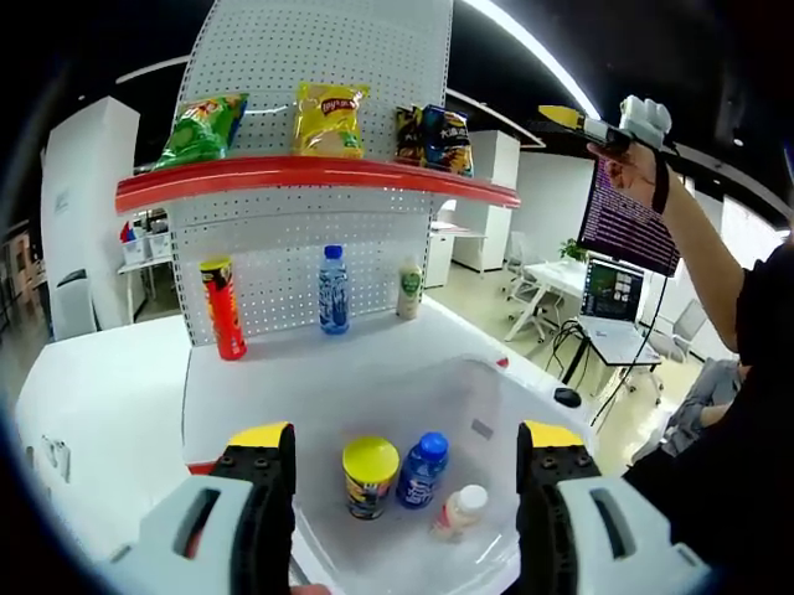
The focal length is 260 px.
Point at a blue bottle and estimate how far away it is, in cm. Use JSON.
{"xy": [335, 322], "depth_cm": 59.6}
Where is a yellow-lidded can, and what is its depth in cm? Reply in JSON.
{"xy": [370, 458], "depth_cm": 28.2}
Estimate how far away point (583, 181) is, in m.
3.576
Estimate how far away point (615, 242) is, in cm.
62.5
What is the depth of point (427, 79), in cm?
54.6
